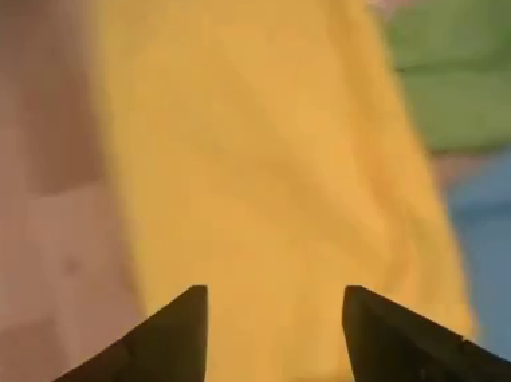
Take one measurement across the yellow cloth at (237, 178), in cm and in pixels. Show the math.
Real size ≈ 19.6 cm
Edge pixels: (124, 212), (412, 126)
Apparent size = √((412 - 124)² + (212 - 126)²) = 301 px
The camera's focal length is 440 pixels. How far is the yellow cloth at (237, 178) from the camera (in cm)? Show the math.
Depth = focal length × real size / apparent size = 440 × 19.6 / 301 = 28.7 cm
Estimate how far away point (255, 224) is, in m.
0.280
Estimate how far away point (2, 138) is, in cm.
28.6
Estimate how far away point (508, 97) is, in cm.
29.8
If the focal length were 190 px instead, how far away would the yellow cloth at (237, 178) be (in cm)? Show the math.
Depth = focal length × real size / apparent size = 190 × 19.6 / 301 = 12.4 cm
